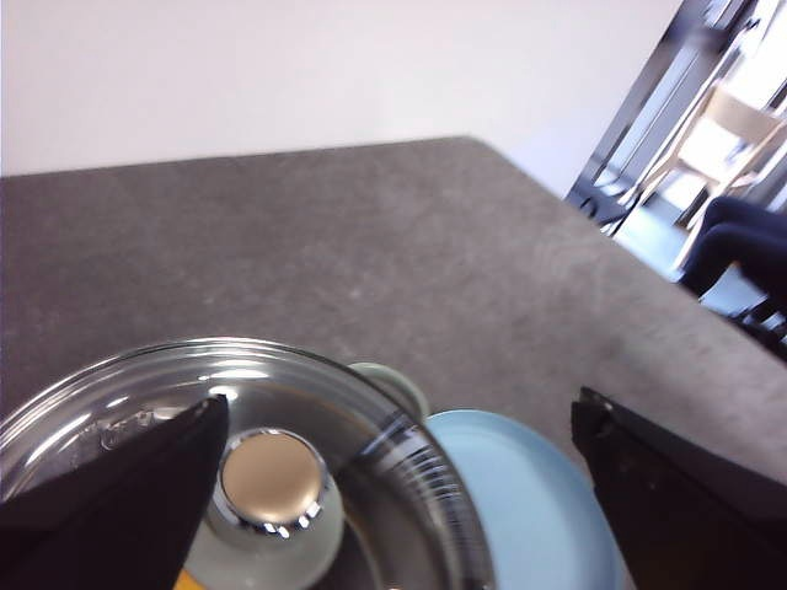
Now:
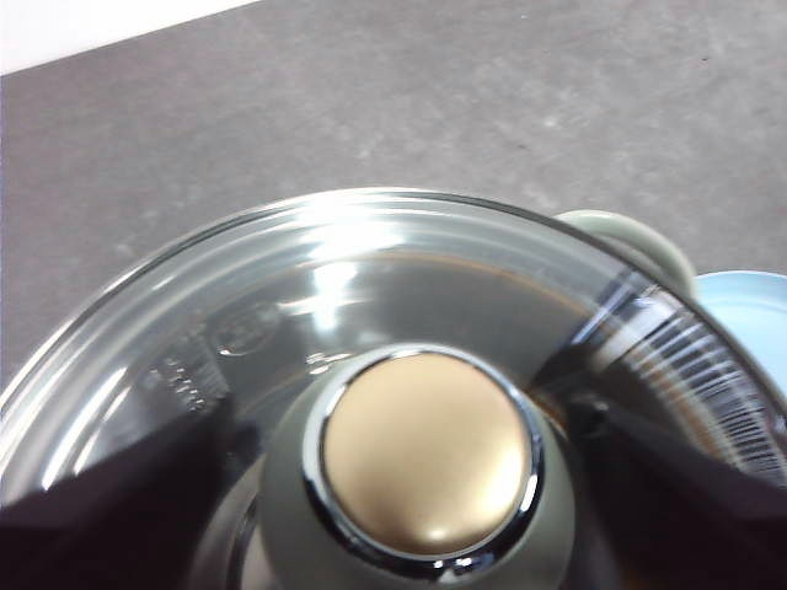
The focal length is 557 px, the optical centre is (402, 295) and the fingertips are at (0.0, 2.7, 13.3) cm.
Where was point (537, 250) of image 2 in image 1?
[343, 389]
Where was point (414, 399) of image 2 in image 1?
[267, 456]
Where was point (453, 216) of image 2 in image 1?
[288, 361]
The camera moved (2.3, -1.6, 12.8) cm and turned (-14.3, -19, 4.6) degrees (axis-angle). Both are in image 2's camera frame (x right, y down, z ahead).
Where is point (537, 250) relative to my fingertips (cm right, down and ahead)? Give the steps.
Match in image 1: (343, 389)
Lens distortion: small
Corrected for the turn = (343, 389) rotated by (14.3, 19, -4.6) degrees = (533, 245)
Shift in y = 245 - 250 = -5 px, too small to triangulate
Estimated depth ≈ 18.0 cm
Right of the camera = (x - centre x) * depth / focal length = (537 - 402) * 18.0 / 557 = 4.4 cm
Down from the camera = (y - centre y) * depth / focal length = (250 - 295) * 18.0 / 557 = -1.5 cm
Offset = (right, down, depth) - fingertips = (4.4, -1.5, 18.0) - (0.0, 2.7, 13.3) = (4.4, -4.2, 4.7) cm
If I closed now, would that point be between the fingertips? no
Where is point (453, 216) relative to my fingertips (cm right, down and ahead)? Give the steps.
Match in image 1: (288, 361)
Lens distortion: small, but the parallax is too slight for a reliable depth
Estimated depth ≈ 18.5 cm
Right of the camera = (x - centre x) * depth / focal length = (453 - 402) * 18.5 / 557 = 1.7 cm
Down from the camera = (y - centre y) * depth / focal length = (216 - 295) * 18.5 / 557 = -2.6 cm
Offset = (right, down, depth) - fingertips = (1.7, -2.6, 18.5) - (0.0, 2.7, 13.3) = (1.7, -5.3, 5.2) cm
If I closed now, would that point be between the fingertips? no
